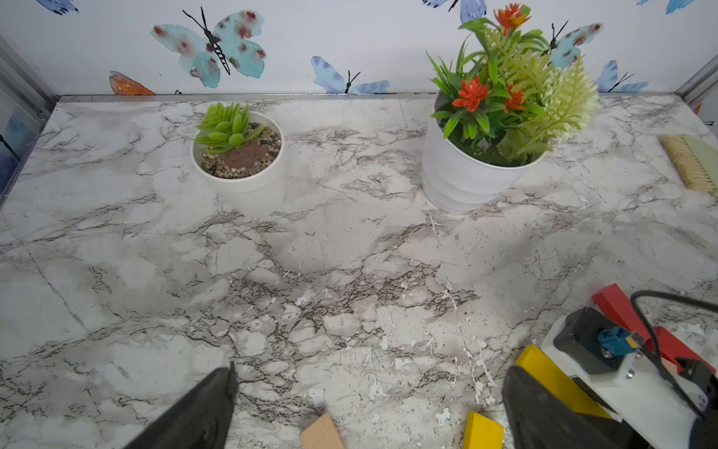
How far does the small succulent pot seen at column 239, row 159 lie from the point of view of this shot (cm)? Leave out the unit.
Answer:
28.4
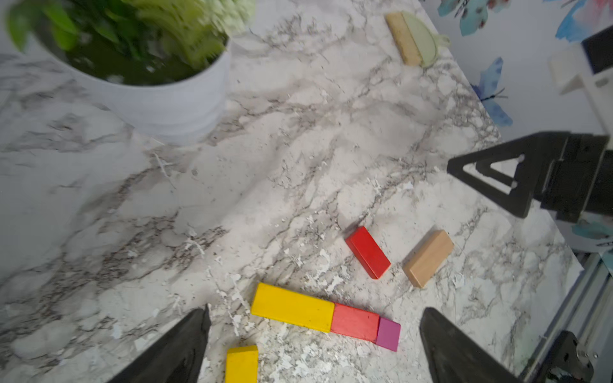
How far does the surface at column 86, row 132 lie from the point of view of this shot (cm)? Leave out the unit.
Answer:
22.8
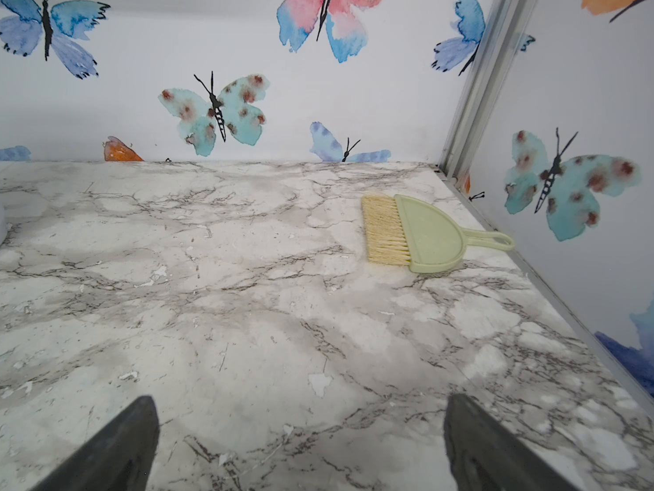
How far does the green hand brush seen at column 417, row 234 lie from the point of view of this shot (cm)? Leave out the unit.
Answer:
32.8
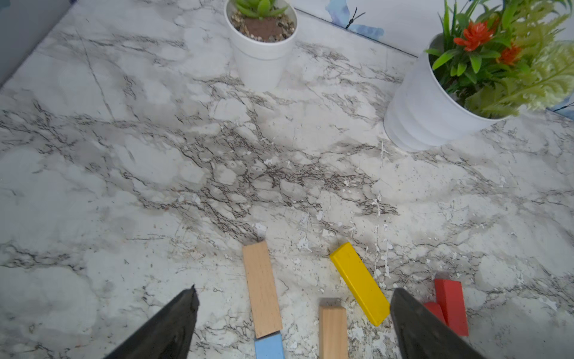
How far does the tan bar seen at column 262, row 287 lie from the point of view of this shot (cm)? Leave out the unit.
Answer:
22.8
